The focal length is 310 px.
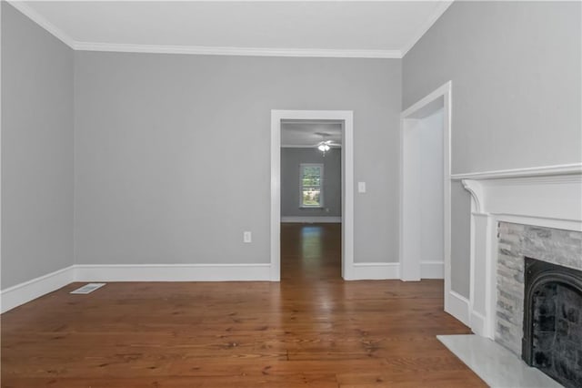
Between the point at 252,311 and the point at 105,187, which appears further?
the point at 105,187

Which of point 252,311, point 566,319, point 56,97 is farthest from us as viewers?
point 56,97

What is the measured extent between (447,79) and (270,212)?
2239 mm

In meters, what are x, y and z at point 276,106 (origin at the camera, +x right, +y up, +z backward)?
(-0.17, 1.04, -3.72)

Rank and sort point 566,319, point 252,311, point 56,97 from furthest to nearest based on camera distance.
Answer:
point 56,97 → point 252,311 → point 566,319

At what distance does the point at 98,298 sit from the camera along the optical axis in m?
3.08

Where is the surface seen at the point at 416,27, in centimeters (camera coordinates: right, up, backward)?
(126, 168, -316)

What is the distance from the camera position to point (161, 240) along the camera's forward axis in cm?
365

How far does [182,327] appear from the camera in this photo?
243 cm

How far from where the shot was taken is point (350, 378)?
1.77m

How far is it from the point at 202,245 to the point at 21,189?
1.76m

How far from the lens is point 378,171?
379cm

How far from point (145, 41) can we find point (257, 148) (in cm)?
169

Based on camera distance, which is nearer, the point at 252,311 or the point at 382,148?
the point at 252,311

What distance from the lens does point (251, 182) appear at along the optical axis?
371cm

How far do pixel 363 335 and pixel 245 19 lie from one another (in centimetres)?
298

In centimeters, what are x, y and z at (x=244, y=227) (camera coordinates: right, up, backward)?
(-55, -39, -371)

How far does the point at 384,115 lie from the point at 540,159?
2.17m

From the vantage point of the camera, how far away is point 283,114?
3703 mm

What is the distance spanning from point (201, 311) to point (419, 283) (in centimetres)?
242

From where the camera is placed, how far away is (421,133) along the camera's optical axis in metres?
3.80

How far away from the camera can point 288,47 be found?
3639 mm
